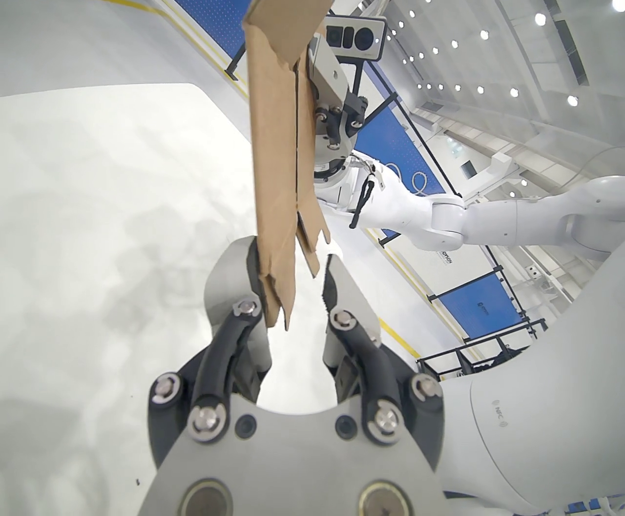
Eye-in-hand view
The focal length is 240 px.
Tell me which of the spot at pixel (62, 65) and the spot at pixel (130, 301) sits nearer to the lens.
The spot at pixel (130, 301)

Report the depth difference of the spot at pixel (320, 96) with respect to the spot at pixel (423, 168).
-255.7 centimeters

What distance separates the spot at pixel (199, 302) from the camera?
28.5 centimeters

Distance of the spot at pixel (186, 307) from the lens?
26.9 centimeters

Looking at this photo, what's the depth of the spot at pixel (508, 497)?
29.1 centimeters

